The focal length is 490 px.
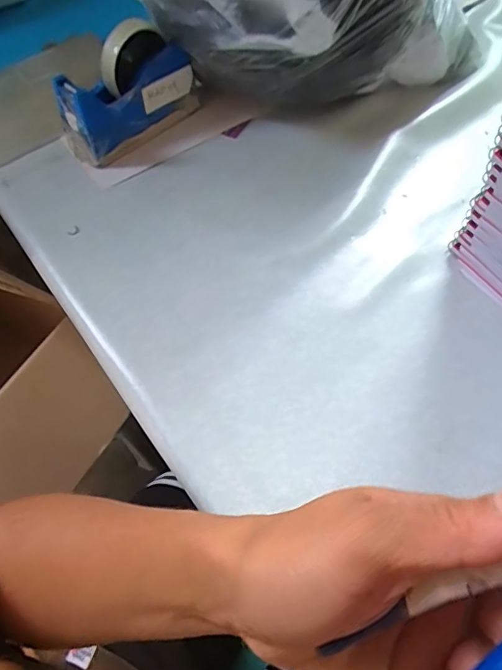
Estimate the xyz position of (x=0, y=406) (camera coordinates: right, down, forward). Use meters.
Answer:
(-0.287, 0.081, 0.560)

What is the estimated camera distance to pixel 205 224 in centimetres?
52.5

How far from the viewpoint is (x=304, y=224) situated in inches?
21.22

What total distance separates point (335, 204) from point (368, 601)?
0.474 metres

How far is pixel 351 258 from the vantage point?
495 mm

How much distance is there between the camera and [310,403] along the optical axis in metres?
0.418

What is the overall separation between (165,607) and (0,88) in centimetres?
68.6

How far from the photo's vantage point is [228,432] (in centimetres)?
40.7

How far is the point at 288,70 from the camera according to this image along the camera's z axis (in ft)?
1.710

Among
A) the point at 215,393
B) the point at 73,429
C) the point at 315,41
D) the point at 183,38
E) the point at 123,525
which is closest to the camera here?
the point at 123,525

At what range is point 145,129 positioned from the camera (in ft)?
1.917

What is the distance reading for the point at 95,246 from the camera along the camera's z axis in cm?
51.4

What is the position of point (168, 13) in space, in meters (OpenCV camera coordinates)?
(-0.089, -0.346, 0.526)

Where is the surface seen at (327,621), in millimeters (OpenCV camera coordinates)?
(23, 84, 144)

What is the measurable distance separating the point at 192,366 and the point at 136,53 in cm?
36.0

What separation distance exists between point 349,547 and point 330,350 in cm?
30.8

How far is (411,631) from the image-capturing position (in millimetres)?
171

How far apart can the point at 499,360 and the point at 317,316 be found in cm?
16.6

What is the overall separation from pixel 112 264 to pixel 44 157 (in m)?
0.188

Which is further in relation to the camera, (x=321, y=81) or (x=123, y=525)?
(x=321, y=81)

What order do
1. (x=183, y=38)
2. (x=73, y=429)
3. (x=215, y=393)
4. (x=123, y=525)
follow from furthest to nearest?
1. (x=73, y=429)
2. (x=183, y=38)
3. (x=215, y=393)
4. (x=123, y=525)

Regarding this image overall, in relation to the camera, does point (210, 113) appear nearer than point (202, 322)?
No

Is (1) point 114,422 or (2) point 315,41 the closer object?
(2) point 315,41
